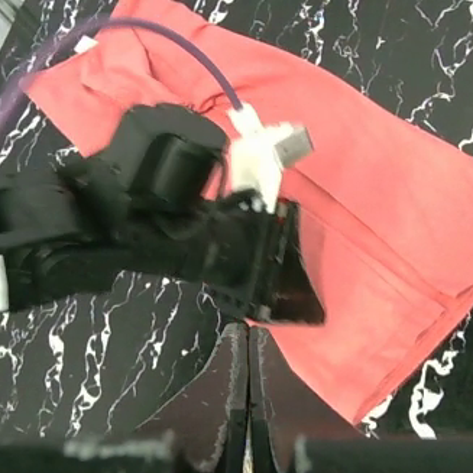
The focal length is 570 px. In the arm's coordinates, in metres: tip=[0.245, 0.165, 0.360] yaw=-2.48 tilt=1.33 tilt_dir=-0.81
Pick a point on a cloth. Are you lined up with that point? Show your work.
Cloth: at (411, 224)
Where the gripper would land if it went straight down: (414, 469)
Gap right in the picture ~ 0.025 m
Gap up in the picture ~ 0.209 m
Picture right, in the arm's axes = (cos(yaw), sin(yaw)) = (cos(-2.48), sin(-2.48)) = (-0.789, -0.614)
Picture up, in the arm's axes = (-sin(yaw), cos(yaw)) = (0.614, -0.789)
Move = gap right * picture right + gap up * picture up = 0.025 * (-0.789, -0.614) + 0.209 * (0.614, -0.789) = (0.109, -0.180) m
Target = tip + move = (0.245, 0.165) + (0.109, -0.180) = (0.354, -0.015) m
Length of the move = sqrt(0.109**2 + (-0.180)**2) = 0.210 m
Lined up (within 0.02 m)? 0.210 >= 0.02, so no
